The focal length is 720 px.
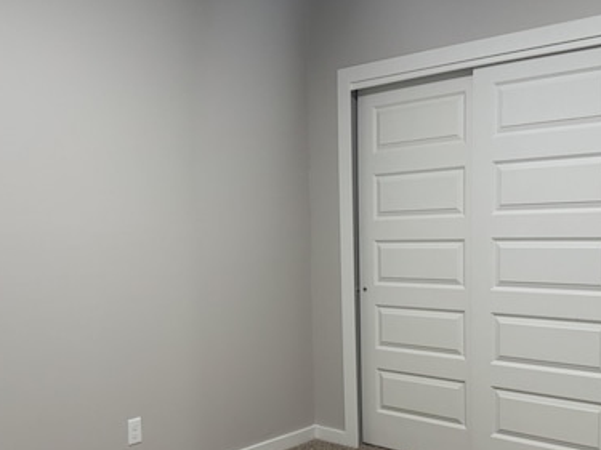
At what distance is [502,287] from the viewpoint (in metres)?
3.29

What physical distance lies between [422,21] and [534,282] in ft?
4.33

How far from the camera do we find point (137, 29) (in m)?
3.13

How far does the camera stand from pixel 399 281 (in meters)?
3.70

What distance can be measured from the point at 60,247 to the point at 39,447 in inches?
31.6

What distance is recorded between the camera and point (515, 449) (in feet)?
10.6

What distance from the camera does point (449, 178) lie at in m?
3.49

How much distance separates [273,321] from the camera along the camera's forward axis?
3.74 meters

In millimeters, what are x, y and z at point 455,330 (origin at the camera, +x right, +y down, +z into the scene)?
(752, 517, 3495)

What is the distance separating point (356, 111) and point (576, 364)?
1.65m

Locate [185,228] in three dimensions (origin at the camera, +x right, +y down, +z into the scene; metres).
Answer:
(-0.54, 0.02, 3.30)

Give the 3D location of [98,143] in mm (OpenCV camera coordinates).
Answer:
(-837, -336, 2963)

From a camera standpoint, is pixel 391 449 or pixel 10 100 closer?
pixel 10 100

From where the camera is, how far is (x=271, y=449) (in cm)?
370

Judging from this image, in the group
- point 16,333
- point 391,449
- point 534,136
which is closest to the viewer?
point 16,333

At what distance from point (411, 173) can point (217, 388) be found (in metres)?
1.43

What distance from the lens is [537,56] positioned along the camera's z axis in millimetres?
3163

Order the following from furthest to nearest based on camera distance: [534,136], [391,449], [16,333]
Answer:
[391,449] > [534,136] > [16,333]

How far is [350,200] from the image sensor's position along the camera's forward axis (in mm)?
3779

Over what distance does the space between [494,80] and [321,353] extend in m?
1.67

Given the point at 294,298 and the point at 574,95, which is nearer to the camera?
the point at 574,95

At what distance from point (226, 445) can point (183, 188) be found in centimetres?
129
